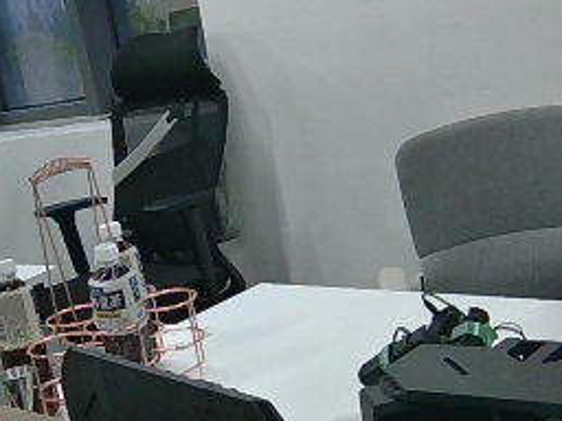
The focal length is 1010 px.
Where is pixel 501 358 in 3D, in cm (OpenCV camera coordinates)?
(19.8, 13.5, 93.3)

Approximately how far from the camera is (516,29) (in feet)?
8.680

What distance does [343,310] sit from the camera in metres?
1.532

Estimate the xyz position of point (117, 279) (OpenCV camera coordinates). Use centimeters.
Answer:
(-20.6, 8.7, 126.8)

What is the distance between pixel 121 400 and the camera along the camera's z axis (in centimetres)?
103.0

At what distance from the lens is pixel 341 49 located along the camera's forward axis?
299.3cm

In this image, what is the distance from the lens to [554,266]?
212.3cm

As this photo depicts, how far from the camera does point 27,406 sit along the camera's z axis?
1.196 m

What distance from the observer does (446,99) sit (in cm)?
281.9

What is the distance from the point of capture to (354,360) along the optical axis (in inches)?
52.06

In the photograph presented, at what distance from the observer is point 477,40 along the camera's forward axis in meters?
2.722

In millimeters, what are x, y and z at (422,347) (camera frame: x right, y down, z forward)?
(137, 134, 998)
